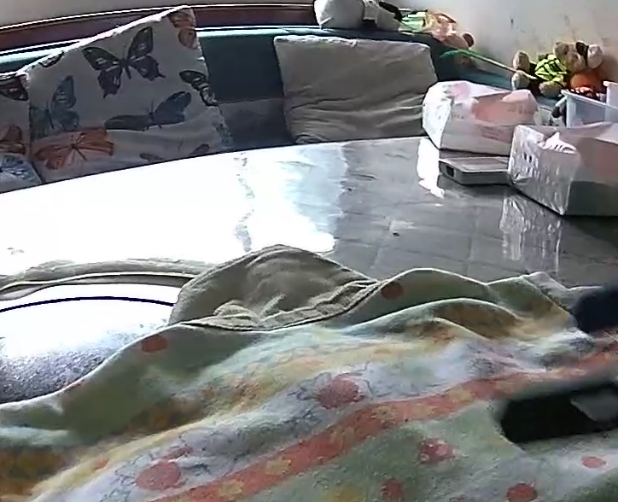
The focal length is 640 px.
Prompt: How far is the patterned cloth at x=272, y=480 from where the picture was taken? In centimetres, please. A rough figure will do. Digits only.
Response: 18

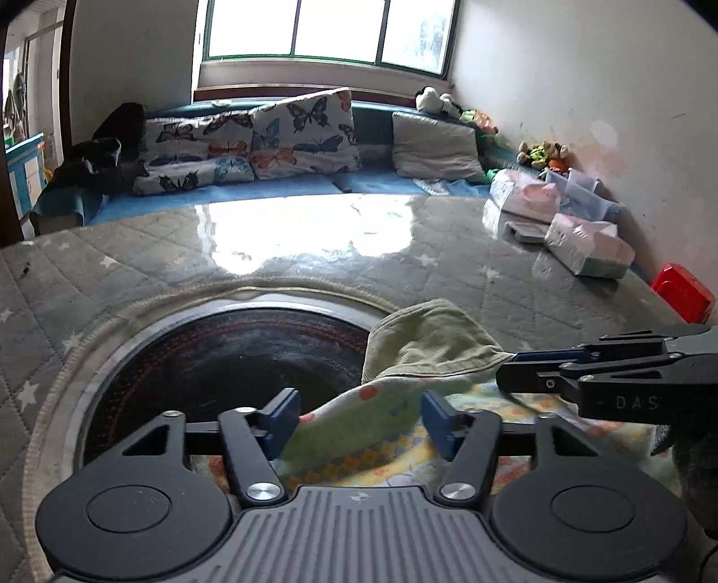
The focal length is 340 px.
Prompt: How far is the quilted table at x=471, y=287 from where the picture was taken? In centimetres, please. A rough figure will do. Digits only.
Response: 31

